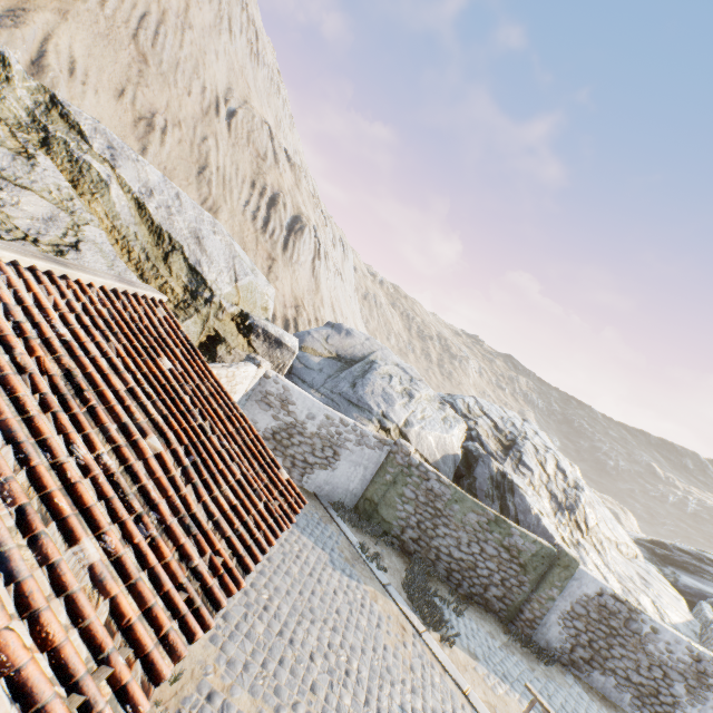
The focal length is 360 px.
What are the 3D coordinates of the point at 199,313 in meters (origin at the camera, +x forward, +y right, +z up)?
(11.84, -5.20, 1.42)

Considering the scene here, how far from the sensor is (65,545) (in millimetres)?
2500

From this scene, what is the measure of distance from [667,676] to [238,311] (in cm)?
1823

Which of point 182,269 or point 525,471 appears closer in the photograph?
point 182,269

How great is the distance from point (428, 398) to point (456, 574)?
7.81 meters

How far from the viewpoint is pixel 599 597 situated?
1150cm

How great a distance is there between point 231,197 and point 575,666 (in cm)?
3930

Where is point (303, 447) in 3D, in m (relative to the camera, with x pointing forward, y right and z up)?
(12.62, -1.87, -3.22)

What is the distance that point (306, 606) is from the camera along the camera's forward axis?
792cm

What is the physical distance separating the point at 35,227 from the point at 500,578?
1655 centimetres

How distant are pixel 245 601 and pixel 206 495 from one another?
15.5 feet

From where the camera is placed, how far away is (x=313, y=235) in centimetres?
4181

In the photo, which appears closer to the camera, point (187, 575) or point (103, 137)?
point (187, 575)

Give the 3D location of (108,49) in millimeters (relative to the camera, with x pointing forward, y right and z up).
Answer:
(29438, -20468, 25344)

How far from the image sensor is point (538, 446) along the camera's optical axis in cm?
2267

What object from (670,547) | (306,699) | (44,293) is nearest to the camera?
(44,293)

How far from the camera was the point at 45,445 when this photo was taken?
9.24ft

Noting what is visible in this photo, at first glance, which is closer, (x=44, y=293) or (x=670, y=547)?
(x=44, y=293)

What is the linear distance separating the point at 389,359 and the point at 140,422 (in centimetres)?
1656

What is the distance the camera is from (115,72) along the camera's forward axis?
29.2 metres

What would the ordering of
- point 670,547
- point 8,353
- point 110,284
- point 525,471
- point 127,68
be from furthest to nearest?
point 127,68 → point 670,547 → point 525,471 → point 110,284 → point 8,353

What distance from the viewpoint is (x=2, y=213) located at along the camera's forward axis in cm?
786

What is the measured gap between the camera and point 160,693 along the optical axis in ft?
16.5
